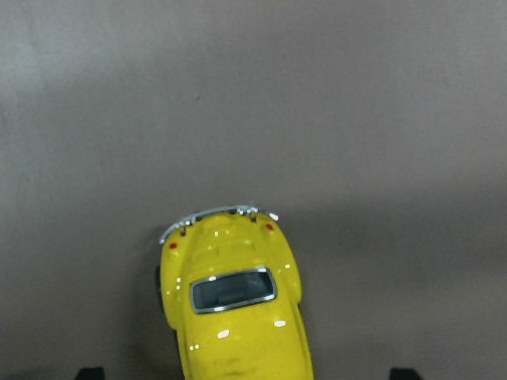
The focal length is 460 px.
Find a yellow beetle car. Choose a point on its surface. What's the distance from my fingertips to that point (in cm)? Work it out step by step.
Where the fingertips would meet: pixel (242, 379), depth ≈ 16.0 cm
Yellow beetle car: pixel (229, 289), depth ≈ 14.2 cm
Ahead = object depth - fingertip depth = 14.2 - 16.0 = -1.8 cm
Right of the fingertips ≈ -0.5 cm
Down from the fingertips ≈ -3.4 cm
Straight-line distance = √(ahead² + right² + down²) = √((-1.8)² + (-0.5)² + (-3.4)²) = 3.9 cm
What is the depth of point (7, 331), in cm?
17.4
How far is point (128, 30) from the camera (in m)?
0.16
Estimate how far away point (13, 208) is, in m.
0.17
